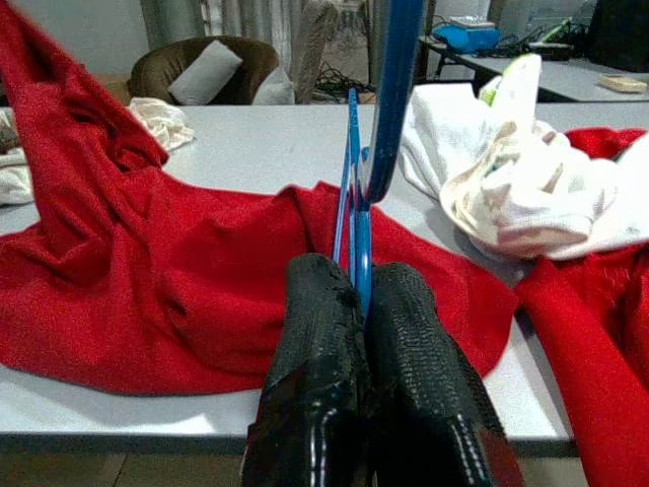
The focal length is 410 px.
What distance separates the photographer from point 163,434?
0.663 ft

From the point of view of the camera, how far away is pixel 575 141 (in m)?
0.46

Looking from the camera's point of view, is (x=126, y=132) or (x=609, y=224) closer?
(x=609, y=224)

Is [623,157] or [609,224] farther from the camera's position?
[623,157]

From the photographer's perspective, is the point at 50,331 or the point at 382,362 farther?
the point at 50,331

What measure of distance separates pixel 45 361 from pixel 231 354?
0.343 feet

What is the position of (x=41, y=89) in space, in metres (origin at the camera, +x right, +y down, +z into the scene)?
(-0.196, -0.104, 0.284)

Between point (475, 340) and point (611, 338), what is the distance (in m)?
0.08

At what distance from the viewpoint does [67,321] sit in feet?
0.76

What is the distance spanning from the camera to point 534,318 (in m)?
0.26

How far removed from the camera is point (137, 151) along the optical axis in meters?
0.35

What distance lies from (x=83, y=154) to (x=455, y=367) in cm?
30.3

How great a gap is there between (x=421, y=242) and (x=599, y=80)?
1048 mm

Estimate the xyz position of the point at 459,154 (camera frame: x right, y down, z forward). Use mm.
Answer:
(137, -85, 408)

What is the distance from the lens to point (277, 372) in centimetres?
6.4

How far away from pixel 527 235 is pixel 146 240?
0.796 ft

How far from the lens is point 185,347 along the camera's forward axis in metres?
0.22

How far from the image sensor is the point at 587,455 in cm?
18.6

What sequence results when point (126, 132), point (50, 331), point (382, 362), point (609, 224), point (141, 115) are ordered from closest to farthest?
point (382, 362) < point (50, 331) < point (609, 224) < point (126, 132) < point (141, 115)

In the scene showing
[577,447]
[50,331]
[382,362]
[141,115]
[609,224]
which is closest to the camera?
[382,362]

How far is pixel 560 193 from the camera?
0.969 feet

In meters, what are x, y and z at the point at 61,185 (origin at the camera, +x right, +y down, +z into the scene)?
(-0.170, -0.036, 0.267)

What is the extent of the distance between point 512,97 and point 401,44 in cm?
45.9
